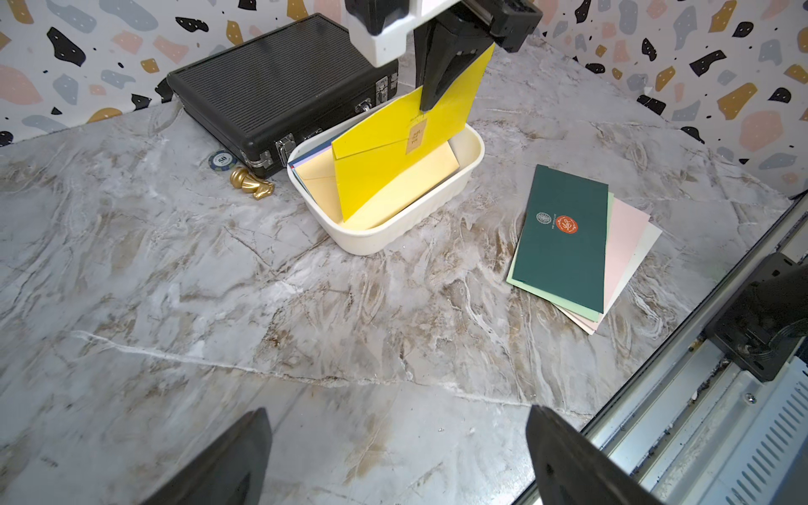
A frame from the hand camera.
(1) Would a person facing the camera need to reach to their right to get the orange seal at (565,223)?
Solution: No
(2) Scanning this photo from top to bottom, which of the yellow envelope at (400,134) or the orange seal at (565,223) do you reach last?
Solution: The orange seal
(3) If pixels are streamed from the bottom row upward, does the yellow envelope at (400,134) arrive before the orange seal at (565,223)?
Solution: No
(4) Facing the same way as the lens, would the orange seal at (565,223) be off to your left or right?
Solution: Right
